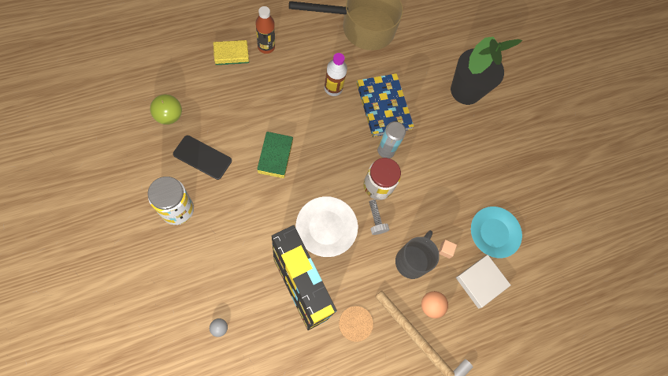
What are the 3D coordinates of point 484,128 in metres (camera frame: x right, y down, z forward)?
(0.446, -0.177, 1.464)

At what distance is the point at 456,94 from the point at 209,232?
806mm

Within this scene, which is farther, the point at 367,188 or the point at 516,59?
the point at 516,59

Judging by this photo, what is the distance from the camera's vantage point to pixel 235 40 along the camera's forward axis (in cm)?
148.1

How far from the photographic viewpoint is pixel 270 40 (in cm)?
142.3

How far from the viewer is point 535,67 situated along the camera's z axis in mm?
1553

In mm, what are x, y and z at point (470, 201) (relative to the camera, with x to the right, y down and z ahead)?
(381, 38, 1383)

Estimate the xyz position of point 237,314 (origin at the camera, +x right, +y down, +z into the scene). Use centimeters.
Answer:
(-23.7, 31.2, 122.5)

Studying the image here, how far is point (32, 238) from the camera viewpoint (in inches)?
48.78

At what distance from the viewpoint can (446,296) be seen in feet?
4.229

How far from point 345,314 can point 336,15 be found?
2.976 ft

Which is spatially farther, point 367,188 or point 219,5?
point 219,5

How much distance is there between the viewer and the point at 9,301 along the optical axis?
118.7 centimetres

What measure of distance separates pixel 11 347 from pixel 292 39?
3.553 feet

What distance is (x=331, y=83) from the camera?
54.82 inches

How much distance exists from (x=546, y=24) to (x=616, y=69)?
265mm

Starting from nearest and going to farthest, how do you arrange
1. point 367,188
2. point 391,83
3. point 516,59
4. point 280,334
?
1. point 280,334
2. point 367,188
3. point 391,83
4. point 516,59

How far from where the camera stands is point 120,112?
1.371m

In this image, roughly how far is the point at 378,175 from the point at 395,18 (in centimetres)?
56.2

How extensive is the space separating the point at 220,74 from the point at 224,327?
28.00 inches

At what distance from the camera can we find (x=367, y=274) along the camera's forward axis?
4.227 feet

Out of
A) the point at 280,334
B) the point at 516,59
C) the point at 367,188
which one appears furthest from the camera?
the point at 516,59
